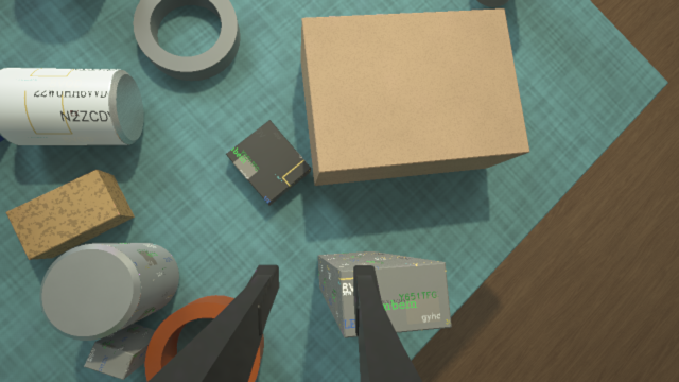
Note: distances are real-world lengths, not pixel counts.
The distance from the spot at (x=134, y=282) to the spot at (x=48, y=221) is 14.2 centimetres.
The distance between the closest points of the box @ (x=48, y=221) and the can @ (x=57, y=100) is 2.6 centimetres.
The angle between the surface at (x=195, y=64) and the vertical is 89°.
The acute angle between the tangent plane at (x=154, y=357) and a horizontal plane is 0°.
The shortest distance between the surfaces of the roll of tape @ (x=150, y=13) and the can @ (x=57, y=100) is 2.9 centimetres.
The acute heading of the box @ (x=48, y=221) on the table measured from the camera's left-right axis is 29°.
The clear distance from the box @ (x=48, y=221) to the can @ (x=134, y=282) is 2.6 centimetres.
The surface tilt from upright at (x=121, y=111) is 1°.
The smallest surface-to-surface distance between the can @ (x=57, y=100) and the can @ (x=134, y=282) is 9.9 centimetres.
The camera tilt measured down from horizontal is 80°.
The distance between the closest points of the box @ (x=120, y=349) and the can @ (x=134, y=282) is 0.9 centimetres.
